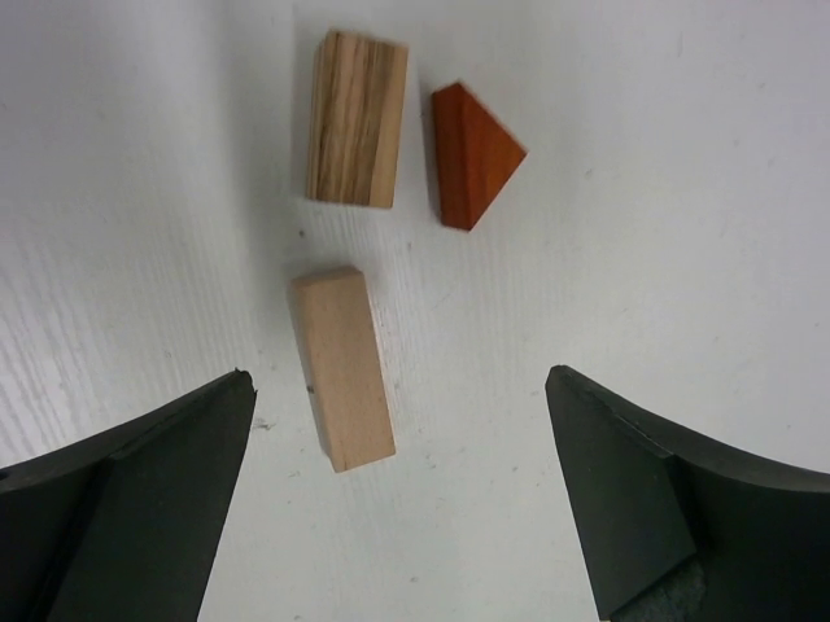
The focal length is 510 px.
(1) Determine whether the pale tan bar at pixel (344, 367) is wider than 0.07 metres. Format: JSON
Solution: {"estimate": false}
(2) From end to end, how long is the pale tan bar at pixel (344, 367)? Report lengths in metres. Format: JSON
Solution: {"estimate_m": 0.090}
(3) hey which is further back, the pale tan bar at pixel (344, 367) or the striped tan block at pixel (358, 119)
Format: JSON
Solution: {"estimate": "pale tan bar"}
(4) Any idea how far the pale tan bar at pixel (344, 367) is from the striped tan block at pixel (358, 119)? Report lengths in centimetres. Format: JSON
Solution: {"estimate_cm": 10.1}
